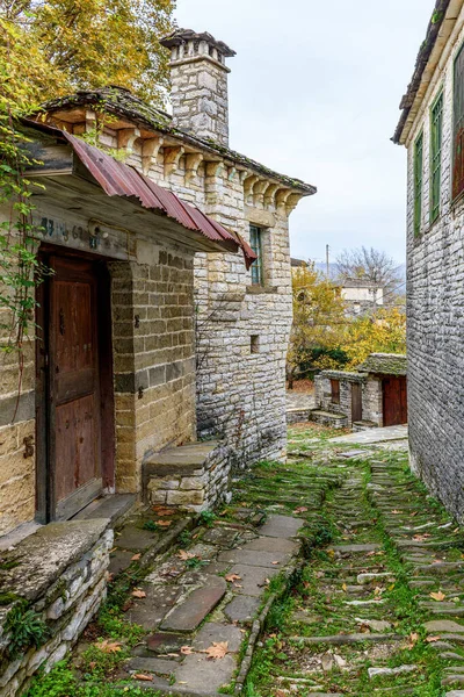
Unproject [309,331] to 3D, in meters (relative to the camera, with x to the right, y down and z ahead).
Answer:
(3.81, -0.83, 28.53)

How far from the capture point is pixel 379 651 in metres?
3.86

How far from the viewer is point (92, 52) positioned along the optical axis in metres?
12.1

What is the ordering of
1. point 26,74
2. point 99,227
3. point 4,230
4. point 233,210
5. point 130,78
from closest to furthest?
point 4,230, point 99,227, point 26,74, point 233,210, point 130,78

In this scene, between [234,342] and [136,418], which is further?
[234,342]

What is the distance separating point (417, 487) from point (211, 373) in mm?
3773

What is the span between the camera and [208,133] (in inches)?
391

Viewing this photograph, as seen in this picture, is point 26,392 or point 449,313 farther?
point 449,313

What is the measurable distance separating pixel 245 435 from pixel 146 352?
186 inches

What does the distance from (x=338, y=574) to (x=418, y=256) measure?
5.88 m

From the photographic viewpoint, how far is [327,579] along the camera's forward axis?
5250mm

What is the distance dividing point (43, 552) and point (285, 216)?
9.25 meters

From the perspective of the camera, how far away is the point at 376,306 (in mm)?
36562

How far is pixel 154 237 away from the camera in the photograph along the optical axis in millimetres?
6160

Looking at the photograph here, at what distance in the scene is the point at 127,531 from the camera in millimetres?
5133

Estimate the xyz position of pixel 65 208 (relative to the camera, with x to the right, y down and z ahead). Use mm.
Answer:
(-1280, -1075, 4438)

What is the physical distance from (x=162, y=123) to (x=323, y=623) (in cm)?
613

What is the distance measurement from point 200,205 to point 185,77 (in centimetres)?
276

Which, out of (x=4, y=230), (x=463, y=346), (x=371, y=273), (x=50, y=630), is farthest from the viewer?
(x=371, y=273)

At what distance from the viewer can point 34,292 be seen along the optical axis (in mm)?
4082

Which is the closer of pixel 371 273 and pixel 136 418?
pixel 136 418

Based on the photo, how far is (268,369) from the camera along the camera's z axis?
36.9ft

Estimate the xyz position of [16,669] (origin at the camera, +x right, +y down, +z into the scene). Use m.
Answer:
(-1.05, 1.56, 2.81)
